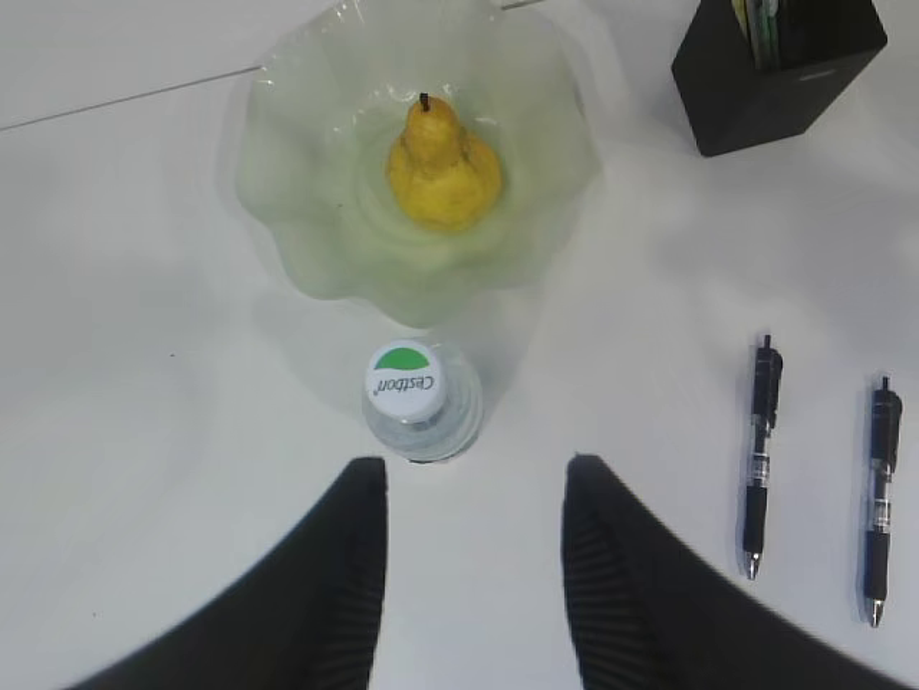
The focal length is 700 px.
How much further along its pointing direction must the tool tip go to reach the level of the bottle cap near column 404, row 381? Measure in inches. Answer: 5.9 in
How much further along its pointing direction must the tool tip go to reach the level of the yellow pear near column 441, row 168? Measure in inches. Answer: 12.4 in
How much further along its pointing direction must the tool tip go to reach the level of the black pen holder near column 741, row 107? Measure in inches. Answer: 13.1 in
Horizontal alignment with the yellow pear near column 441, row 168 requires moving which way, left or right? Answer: left
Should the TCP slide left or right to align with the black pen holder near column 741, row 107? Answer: right
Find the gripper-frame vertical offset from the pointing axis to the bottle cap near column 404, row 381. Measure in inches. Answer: down: 1.9 in
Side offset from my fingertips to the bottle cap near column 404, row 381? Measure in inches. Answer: left: 1.0 in
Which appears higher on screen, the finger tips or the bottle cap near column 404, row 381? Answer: the bottle cap near column 404, row 381
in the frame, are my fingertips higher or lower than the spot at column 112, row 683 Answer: higher
